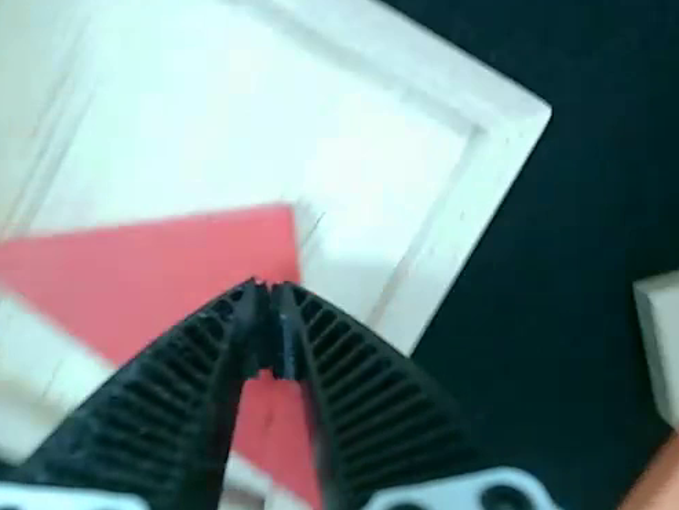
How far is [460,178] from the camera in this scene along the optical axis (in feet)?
0.456

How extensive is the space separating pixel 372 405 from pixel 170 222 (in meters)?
0.065

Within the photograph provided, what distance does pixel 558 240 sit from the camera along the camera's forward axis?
0.491 ft

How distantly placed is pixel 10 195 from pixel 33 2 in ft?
0.130

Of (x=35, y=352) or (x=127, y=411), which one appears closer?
(x=127, y=411)

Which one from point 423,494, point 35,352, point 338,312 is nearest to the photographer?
point 423,494

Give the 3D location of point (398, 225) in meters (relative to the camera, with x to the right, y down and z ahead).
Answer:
(0.013, -0.007, 0.142)

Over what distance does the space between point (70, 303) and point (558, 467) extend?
12.7 cm

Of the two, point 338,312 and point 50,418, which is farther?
point 50,418

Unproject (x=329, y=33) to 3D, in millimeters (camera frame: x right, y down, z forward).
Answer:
(-2, -46, 128)

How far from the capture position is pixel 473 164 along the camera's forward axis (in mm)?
138

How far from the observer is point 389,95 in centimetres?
13.3

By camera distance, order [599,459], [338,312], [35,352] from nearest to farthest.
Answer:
1. [338,312]
2. [35,352]
3. [599,459]

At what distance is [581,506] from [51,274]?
0.473 ft

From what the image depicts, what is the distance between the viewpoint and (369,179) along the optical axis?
0.138 meters

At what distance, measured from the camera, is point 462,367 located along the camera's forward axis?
0.155 metres

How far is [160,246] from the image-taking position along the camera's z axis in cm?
13.7

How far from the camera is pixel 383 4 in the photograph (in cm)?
12.9

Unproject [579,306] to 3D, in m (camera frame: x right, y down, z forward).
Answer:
(0.057, 0.012, 0.155)

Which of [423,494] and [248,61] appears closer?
[423,494]

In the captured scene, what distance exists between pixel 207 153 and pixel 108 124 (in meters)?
0.021

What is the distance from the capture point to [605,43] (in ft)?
0.452

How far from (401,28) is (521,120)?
33 millimetres
